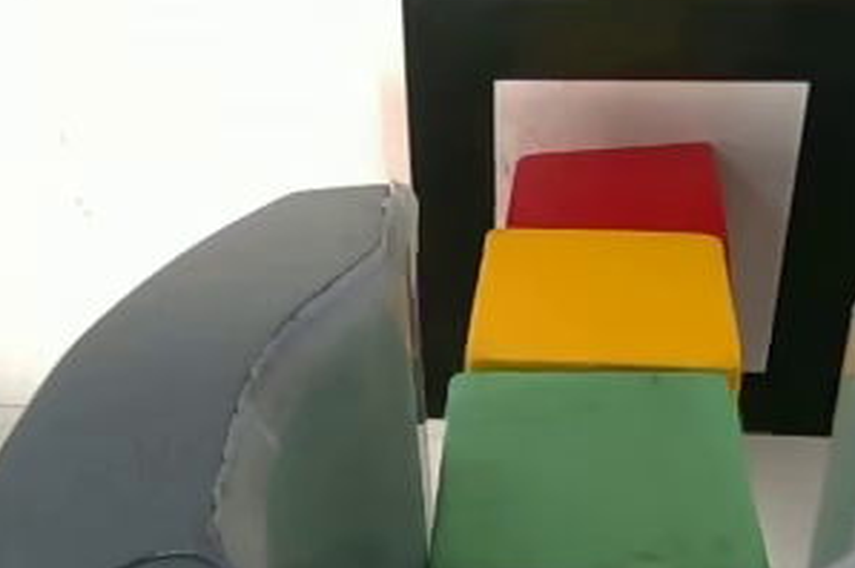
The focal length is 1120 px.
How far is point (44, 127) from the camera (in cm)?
24.9
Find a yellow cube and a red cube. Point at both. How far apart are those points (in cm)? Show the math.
Yellow cube: at (566, 299), depth ≈ 17.9 cm
Red cube: at (644, 185), depth ≈ 21.6 cm
Difference in the image plane ≈ 3.0 cm
Depth difference = 21.6 - 17.9 = 3.7 cm
Distance = √(difference in the image plane² + depth difference²) = √(3.0² + 3.7²) = 4.8 cm
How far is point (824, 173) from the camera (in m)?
0.23
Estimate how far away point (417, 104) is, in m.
0.23
